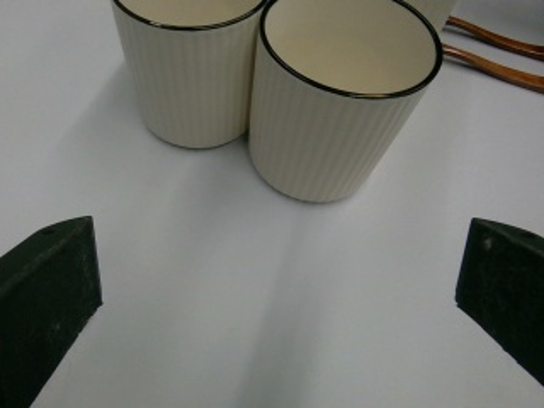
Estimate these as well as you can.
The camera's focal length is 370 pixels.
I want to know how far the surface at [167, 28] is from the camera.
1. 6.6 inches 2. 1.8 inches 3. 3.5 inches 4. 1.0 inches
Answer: 1
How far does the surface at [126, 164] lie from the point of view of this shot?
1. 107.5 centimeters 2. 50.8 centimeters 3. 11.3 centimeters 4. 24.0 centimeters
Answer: 4
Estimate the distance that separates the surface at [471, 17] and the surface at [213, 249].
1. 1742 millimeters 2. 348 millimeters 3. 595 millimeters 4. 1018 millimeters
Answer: 2
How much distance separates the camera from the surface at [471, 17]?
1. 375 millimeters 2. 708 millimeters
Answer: 1
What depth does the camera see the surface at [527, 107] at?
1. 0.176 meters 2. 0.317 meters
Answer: 2
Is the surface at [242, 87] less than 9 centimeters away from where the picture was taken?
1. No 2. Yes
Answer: 1
